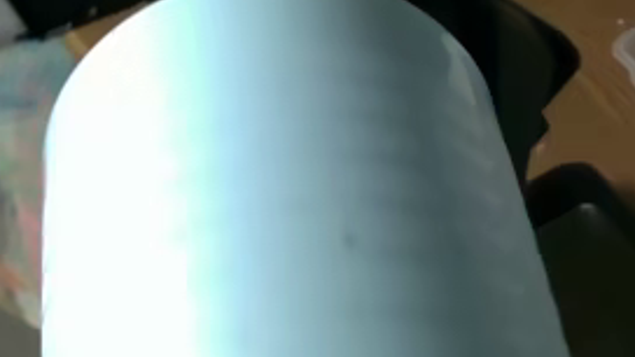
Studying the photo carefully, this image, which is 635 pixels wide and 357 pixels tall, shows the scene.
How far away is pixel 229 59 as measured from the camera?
3.69 inches

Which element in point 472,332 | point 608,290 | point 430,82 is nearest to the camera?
point 472,332

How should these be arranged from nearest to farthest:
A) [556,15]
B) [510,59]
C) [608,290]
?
[510,59], [608,290], [556,15]

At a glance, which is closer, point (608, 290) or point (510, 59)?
point (510, 59)

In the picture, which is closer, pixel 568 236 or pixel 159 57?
pixel 159 57

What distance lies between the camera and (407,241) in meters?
0.08

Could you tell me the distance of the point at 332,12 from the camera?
10.0 cm

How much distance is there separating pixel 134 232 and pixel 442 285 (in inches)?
1.36

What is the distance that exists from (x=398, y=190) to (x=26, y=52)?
90.6 cm

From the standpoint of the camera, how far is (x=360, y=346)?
7.4cm

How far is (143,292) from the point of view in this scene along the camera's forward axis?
8.0cm

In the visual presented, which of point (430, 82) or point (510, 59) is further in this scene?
point (510, 59)

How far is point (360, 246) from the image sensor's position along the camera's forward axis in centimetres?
8.0

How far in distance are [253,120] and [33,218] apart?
99.7 cm

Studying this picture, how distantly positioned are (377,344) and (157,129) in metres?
0.04

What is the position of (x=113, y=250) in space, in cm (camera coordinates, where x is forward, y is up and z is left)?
(8.5, -0.8, 2.3)

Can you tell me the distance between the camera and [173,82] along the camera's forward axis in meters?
0.09

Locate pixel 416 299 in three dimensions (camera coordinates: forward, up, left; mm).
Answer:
(78, -13, -10)

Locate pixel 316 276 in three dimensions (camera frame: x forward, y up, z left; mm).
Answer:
(78, -10, 0)

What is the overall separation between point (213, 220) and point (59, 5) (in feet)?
0.61

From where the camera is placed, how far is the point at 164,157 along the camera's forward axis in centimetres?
8.8

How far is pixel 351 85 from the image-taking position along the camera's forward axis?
93 mm

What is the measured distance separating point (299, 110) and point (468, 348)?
3.3cm
